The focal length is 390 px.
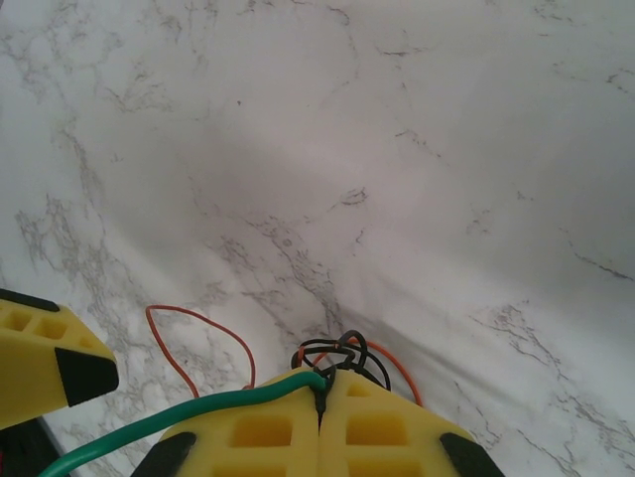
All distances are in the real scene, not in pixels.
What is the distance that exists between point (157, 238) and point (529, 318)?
8.70 inches

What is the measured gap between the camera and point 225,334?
0.742ft

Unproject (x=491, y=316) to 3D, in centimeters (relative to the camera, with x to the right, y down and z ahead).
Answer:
(7.1, 3.0, 15.8)

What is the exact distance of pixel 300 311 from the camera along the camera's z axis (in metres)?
0.203

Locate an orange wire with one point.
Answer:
(202,319)

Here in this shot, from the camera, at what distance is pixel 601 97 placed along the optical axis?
0.144 m

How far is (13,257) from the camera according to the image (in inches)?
14.05

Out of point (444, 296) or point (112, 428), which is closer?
point (444, 296)

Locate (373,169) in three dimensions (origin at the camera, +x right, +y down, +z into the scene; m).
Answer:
(0.027, -0.034, 0.187)

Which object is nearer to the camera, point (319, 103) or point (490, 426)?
point (490, 426)

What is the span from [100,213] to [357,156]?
0.211m

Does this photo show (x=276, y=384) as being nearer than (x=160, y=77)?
Yes

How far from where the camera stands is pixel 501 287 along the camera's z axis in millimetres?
157

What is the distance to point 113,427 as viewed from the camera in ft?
0.888

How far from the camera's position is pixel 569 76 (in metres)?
0.150

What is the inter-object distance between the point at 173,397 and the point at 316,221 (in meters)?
0.147

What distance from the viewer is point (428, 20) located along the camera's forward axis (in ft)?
0.586

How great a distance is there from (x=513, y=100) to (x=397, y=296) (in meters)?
0.095
